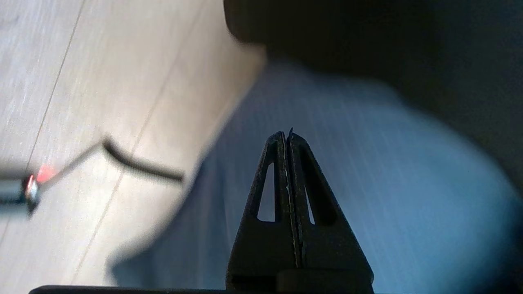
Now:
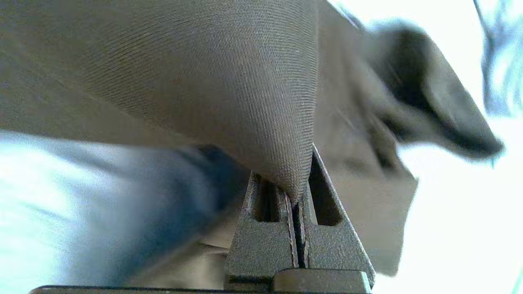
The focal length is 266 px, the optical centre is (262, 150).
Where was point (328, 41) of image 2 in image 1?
out of view
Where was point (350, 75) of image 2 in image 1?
out of view
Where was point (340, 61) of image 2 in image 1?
out of view
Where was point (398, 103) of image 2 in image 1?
out of view
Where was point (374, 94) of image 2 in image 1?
out of view
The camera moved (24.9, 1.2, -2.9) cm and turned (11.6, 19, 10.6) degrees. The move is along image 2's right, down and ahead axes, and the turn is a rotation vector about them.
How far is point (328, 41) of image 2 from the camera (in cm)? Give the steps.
Same point in image 1: out of view, so can't triangulate
Estimated depth: about 30.8 cm
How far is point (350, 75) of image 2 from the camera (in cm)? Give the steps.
Same point in image 1: out of view, so can't triangulate
Estimated depth: about 32.7 cm
